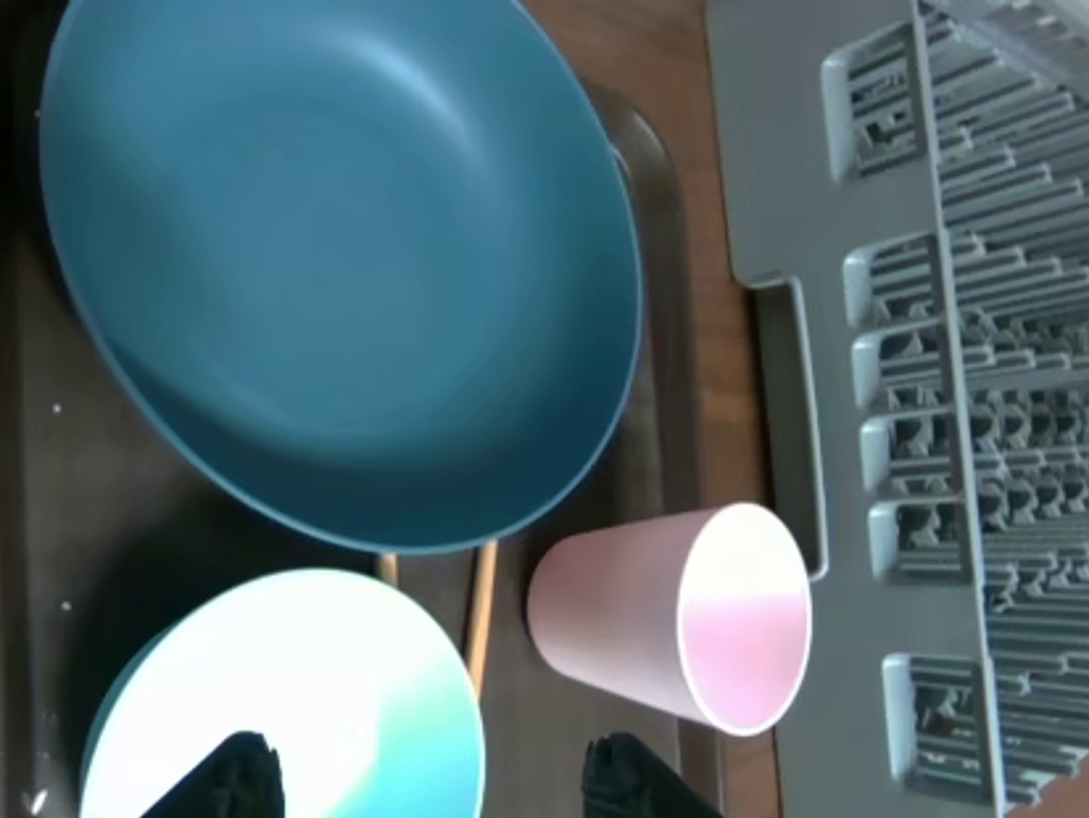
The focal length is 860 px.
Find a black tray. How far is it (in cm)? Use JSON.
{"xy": [114, 539], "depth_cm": 24.8}
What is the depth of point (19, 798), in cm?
22.8
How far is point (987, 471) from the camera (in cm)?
58.3
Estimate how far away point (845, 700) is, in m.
0.410
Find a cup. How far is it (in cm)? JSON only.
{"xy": [671, 616], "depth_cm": 26.6}
